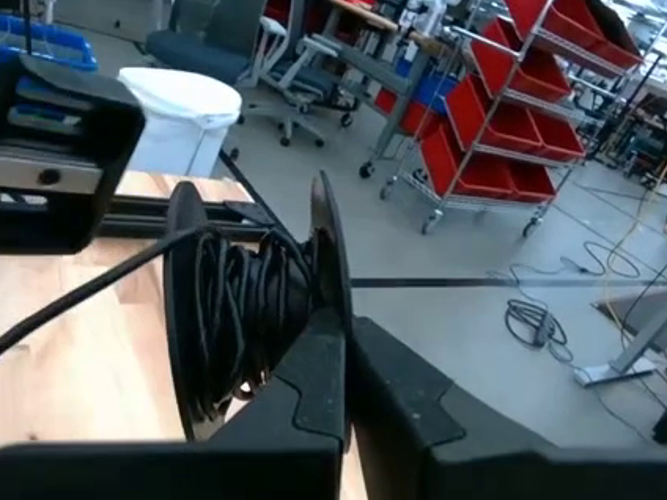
Tell me the distance between the camera and the black reel seen at 249,302. In centimetres, please. Number only.

12

is the spot at pixel 21,109 further away than 20 cm from cam

no

Check whether the spot at pixel 115,225 lies at a greater depth than the spot at pixel 532,74.

no

From the camera's point of view, is the spot at pixel 394,260 more than 120 cm away?

yes

What's the camera's distance to the spot at pixel 567,261, in centimetres? Number only.

368

